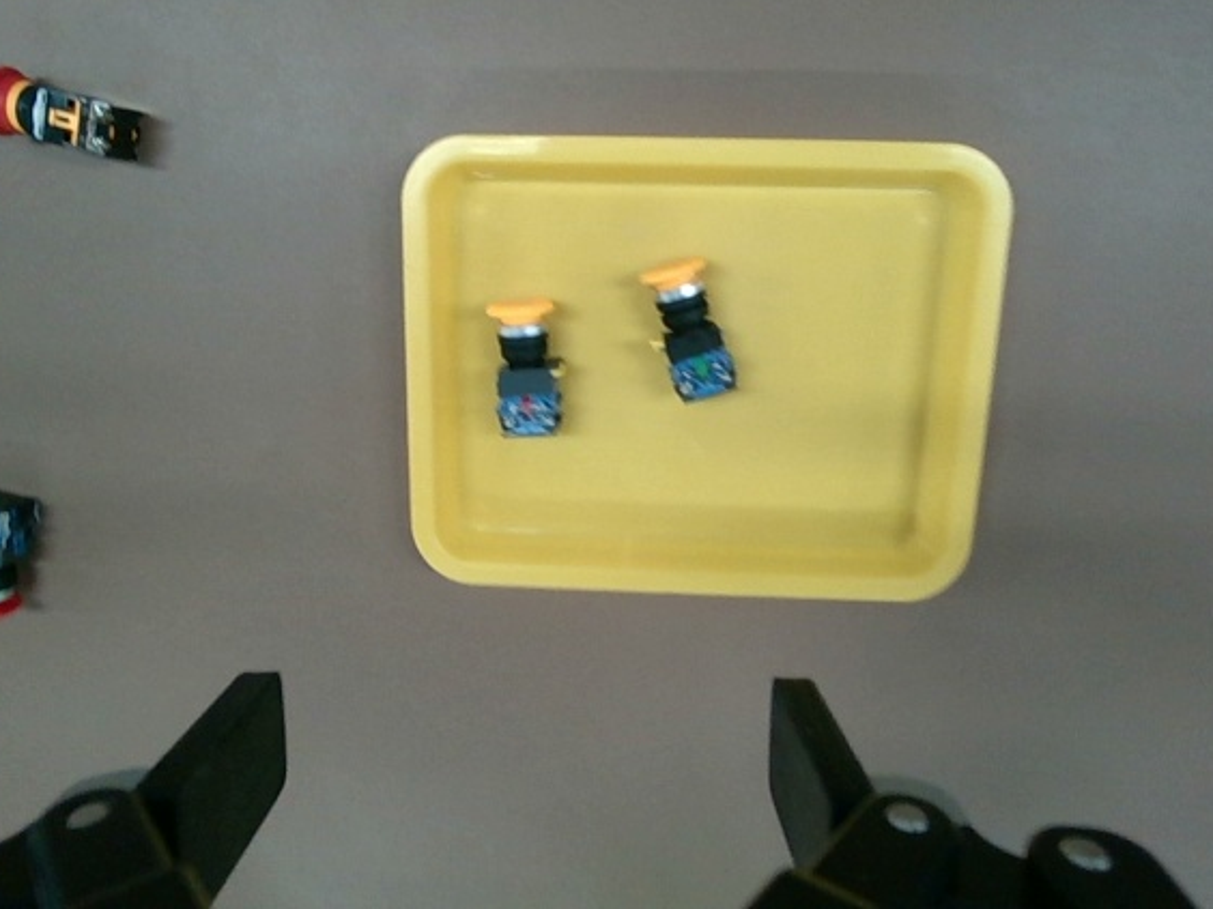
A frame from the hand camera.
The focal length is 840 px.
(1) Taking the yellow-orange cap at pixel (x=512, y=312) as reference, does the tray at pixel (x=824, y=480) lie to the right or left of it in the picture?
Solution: Right.
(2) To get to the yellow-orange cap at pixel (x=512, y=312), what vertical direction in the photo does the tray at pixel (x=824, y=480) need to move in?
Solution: Up.
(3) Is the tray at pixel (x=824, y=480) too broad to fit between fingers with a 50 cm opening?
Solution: No.
